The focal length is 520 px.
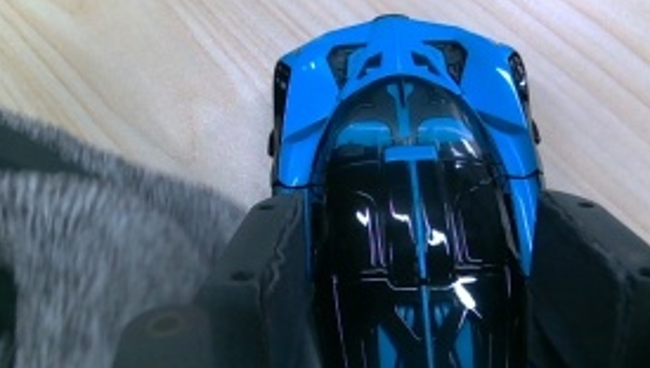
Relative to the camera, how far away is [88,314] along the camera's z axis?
0.101m

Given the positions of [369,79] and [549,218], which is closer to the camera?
[549,218]

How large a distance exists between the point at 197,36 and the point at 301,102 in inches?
2.77

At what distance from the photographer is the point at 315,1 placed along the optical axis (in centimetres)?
18.6

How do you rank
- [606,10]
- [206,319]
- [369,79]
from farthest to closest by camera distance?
[606,10], [369,79], [206,319]

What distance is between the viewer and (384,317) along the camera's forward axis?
9.5 cm

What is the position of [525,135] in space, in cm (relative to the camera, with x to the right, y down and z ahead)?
(4.7, -1.1, 11.7)

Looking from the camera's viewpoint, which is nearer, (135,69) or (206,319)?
(206,319)

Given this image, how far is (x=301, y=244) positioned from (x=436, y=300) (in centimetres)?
2.8

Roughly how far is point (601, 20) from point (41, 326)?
18.2cm

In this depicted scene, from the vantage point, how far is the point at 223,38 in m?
0.180

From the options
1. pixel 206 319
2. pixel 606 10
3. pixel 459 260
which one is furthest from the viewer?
pixel 606 10

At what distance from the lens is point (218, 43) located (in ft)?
0.589

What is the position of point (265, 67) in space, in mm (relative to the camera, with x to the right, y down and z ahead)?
(-19, -38, 172)

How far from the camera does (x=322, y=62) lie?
139mm

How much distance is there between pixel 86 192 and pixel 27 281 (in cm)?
2.0

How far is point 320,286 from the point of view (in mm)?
89

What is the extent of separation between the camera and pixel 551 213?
3.24 inches

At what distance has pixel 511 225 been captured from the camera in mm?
93

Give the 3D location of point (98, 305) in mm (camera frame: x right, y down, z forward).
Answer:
(-43, 24, 102)

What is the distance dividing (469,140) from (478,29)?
73 mm

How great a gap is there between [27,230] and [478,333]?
3.44 inches

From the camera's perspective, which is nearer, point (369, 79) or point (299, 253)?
point (299, 253)
